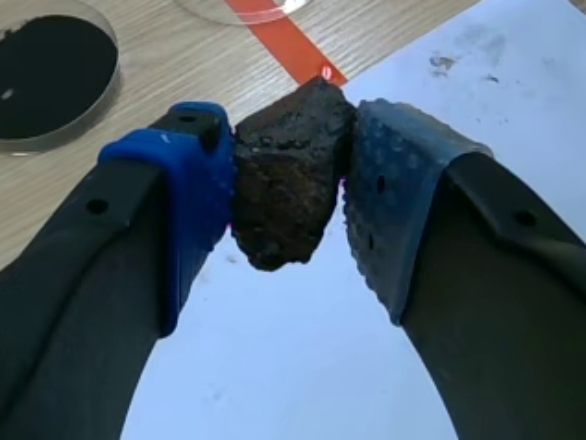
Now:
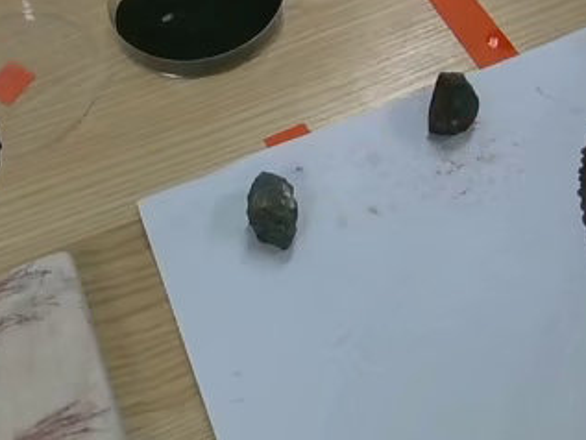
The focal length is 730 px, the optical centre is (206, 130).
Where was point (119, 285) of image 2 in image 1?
out of view
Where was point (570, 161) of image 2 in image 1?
hidden
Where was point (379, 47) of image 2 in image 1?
[218, 93]
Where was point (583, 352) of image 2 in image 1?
hidden
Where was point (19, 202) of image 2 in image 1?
out of view
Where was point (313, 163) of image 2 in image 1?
hidden
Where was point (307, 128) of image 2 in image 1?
hidden
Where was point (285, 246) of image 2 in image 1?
hidden
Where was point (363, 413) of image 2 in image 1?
out of view
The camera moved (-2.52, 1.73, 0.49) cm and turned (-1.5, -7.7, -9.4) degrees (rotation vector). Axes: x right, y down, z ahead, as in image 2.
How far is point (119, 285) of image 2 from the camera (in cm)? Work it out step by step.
In image 1: out of view, so can't triangulate
Estimated depth: about 29.0 cm
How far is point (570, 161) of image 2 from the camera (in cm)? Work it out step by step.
In image 1: hidden, so can't triangulate
Estimated depth: about 29.3 cm
